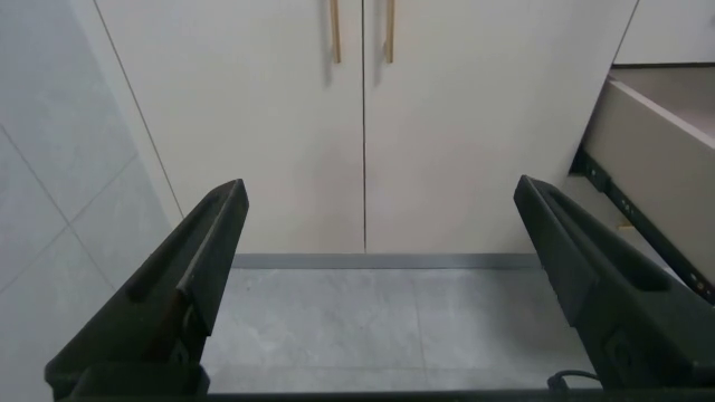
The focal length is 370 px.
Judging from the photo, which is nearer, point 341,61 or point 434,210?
point 341,61

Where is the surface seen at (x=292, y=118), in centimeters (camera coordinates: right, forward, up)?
(-11.6, 66.5, 15.7)

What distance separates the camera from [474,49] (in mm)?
581

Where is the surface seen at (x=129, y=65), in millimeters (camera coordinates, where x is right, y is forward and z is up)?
(-379, 605, 234)

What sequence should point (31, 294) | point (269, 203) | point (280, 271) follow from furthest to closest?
1. point (280, 271)
2. point (269, 203)
3. point (31, 294)

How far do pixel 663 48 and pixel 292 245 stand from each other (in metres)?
0.80

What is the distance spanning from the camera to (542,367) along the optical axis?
77.1 centimetres

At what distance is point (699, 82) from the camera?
61.1cm

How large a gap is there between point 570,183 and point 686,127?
27.0 cm

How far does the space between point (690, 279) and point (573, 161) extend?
0.31 metres

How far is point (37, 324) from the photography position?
1.619 feet

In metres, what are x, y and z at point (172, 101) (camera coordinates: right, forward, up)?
(-0.326, 0.645, 0.185)

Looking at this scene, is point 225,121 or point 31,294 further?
point 225,121

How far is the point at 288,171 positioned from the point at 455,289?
528 mm

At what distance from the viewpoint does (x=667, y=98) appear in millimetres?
629

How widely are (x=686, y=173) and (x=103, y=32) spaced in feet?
2.88

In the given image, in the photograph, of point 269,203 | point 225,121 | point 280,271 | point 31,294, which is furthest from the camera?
point 280,271

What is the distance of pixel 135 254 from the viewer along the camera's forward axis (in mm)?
705

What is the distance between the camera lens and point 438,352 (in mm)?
807

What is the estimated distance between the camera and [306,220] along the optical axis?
0.83 metres

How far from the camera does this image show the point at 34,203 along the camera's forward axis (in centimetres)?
48.9

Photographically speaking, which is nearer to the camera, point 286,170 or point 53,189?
point 53,189

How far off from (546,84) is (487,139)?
5.19 inches
